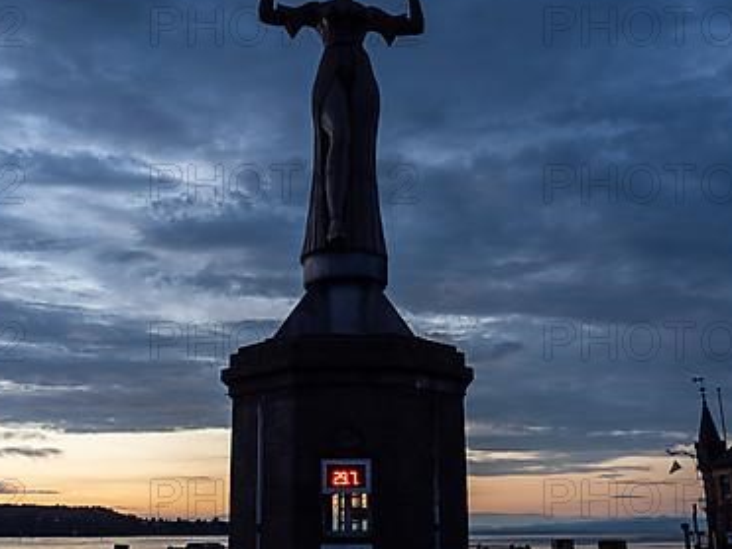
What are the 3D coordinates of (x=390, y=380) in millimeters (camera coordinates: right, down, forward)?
(449, 1959, 18586)

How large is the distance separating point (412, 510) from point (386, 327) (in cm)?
380

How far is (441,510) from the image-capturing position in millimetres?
18547

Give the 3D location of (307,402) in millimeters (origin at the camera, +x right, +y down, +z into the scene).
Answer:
(-1072, 2352, 18498)

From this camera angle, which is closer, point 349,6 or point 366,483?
point 366,483

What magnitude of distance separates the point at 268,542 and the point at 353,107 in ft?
29.9

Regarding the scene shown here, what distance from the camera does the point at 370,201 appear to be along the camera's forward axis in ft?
70.5

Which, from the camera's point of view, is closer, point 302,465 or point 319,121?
point 302,465

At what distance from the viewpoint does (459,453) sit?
19334 mm

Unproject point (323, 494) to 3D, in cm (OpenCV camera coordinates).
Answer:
(-77, 398, 1817)

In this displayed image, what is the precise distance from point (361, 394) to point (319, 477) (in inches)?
65.7

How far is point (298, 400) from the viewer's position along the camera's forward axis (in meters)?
18.5

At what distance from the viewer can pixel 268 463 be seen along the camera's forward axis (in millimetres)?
18685

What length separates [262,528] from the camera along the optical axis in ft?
60.3

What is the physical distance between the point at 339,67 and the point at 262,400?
7.27 metres

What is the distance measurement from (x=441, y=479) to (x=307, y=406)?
2.87 meters

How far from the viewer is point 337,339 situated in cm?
1870

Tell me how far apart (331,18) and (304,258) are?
5.18m

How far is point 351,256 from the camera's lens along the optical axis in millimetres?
20849

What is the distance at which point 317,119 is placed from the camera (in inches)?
848
